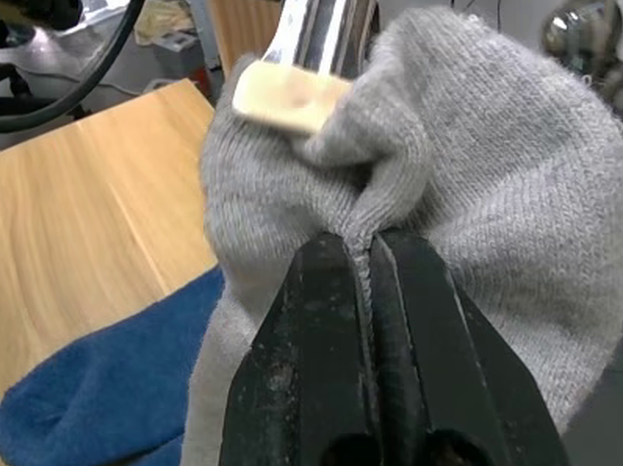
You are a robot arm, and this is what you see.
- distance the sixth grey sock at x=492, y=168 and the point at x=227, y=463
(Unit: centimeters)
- Roughly 6 centimeters.
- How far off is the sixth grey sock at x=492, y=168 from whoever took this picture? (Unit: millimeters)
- It's about 97 millimeters away.
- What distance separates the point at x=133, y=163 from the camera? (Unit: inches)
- 18 inches, roughly.
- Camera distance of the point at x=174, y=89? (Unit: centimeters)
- It's roughly 53 centimeters from the lens.
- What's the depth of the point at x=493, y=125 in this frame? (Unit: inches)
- Looks like 4 inches.
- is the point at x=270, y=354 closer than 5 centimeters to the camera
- no
